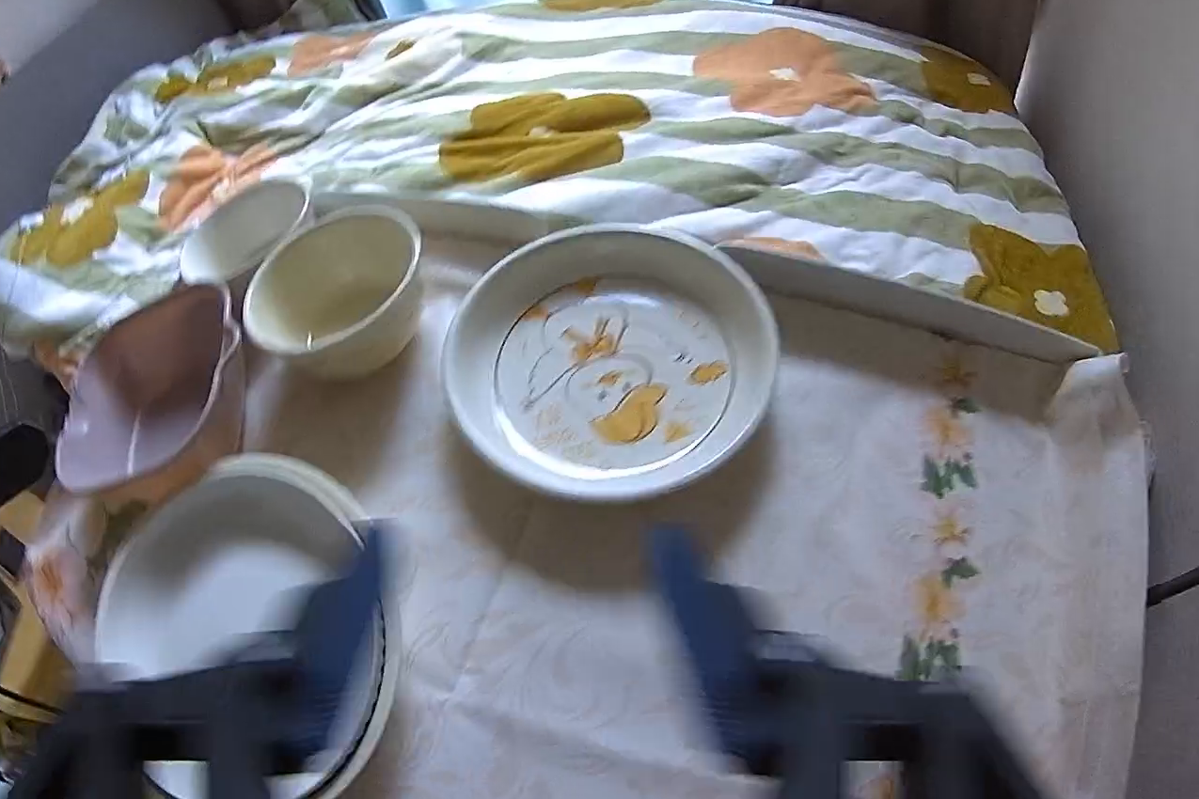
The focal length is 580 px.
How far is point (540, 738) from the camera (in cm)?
21.4
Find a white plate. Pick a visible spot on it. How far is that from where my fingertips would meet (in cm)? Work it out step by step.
Where the fingertips would meet: at (524, 548), depth ≈ 12.9 cm
White plate: at (609, 361), depth ≈ 31.2 cm
Forward = object depth - fingertip depth = 31.2 - 12.9 = 18.3 cm
Right of the fingertips ≈ 4.8 cm
Down from the fingertips ≈ -5.2 cm
Distance = sqrt(forward^2 + right^2 + down^2) = sqrt(18.3^2 + 4.8^2 + (-5.2)^2) = 19.6 cm
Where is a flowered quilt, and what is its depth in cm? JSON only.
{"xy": [849, 145], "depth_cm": 63.9}
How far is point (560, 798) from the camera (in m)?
0.197
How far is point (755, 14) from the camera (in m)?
0.809
